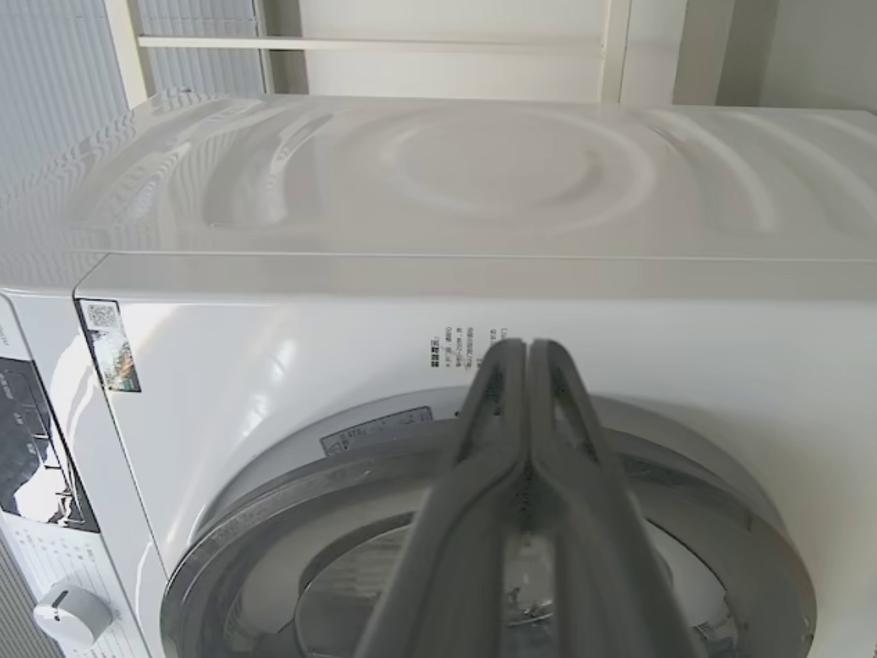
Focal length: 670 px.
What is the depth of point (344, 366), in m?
0.389
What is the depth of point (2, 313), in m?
0.364
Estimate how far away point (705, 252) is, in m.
0.418
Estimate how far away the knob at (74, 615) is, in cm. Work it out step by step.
Physical size ~ 4.7 cm
Endpoints: (47, 592), (99, 637)
Apparent size = sqrt((99 - 47)**2 + (637 - 592)**2) = 69 px
Depth = focal length * physical size / apparent size = 670 * 4.7 / 69 = 45.6 cm
